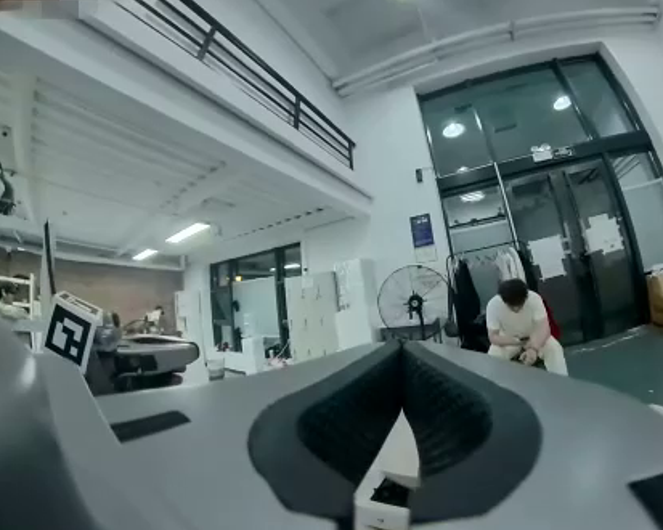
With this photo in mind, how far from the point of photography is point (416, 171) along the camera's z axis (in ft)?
10.777

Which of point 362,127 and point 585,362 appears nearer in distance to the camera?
point 585,362

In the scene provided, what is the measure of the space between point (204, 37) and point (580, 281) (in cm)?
532.4

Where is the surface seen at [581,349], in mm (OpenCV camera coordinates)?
(3153, 1333, 2111)

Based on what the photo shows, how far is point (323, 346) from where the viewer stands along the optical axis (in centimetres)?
370.0

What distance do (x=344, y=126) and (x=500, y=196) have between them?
3022 millimetres

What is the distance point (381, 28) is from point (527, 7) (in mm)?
2968

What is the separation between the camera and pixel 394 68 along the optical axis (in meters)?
3.254

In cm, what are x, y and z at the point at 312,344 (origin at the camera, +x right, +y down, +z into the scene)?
(-31.8, 121.8, 382.9)

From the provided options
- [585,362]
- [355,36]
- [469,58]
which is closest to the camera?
[585,362]

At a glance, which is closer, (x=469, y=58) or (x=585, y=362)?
(x=585, y=362)

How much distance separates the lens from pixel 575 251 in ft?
7.462

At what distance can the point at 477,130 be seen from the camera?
3.099 metres

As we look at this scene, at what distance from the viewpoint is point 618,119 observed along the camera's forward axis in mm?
1667

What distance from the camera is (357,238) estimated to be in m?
3.874

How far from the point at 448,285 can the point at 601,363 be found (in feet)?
6.991

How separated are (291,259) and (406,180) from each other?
114.59 inches

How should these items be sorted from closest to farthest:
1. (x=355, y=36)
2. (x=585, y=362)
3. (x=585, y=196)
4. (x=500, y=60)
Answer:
(x=585, y=362) → (x=585, y=196) → (x=500, y=60) → (x=355, y=36)

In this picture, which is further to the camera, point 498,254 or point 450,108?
point 450,108

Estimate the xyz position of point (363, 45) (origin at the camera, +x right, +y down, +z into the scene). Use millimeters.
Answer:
(376, -4368, 3687)

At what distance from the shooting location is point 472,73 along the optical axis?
2.915 metres

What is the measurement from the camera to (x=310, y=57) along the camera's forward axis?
129.74 inches

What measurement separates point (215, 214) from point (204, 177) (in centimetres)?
133.8
